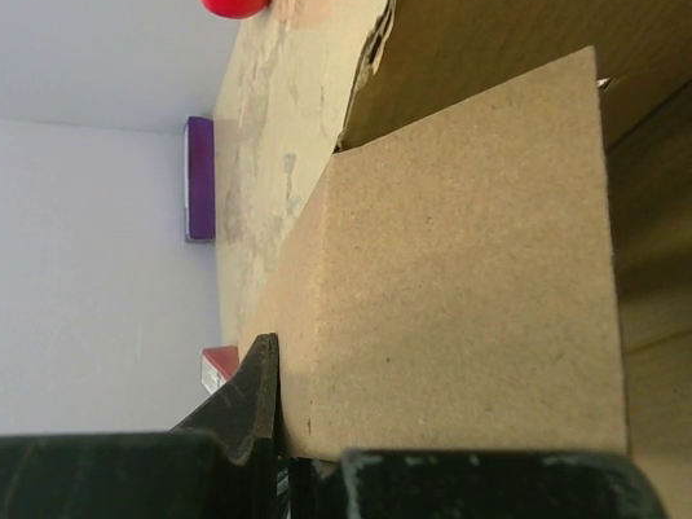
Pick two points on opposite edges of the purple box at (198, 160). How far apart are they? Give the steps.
Actual span ~ 19.0 cm
Opposite edges: (198, 117), (200, 241)
Span in the image = sqrt((200 - 198)**2 + (241 - 117)**2) = 124 px
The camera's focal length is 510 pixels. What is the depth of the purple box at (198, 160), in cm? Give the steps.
Distance = focal length * actual span / span in the image = 510 * 19.0 / 124 = 78.1 cm
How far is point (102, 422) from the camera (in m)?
0.709
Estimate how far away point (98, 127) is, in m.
0.804
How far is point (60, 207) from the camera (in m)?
0.759
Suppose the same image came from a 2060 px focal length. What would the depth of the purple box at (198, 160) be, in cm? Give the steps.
Distance = focal length * actual span / span in the image = 2060 * 19.0 / 124 = 315.6 cm
